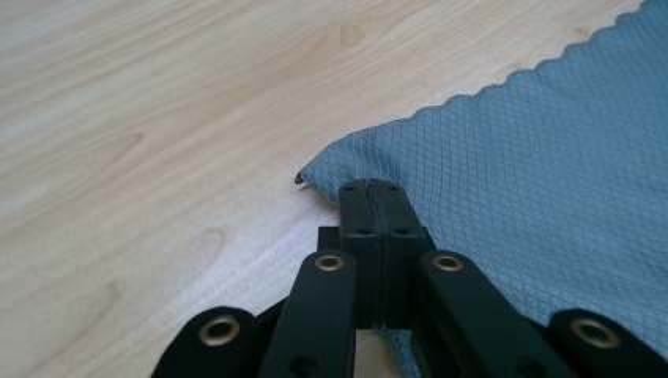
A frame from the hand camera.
Does the gap between the lens and the cloth at x=506, y=175 exceed 200mm?
=> No.
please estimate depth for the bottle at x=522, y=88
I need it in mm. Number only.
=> Bottle not visible.
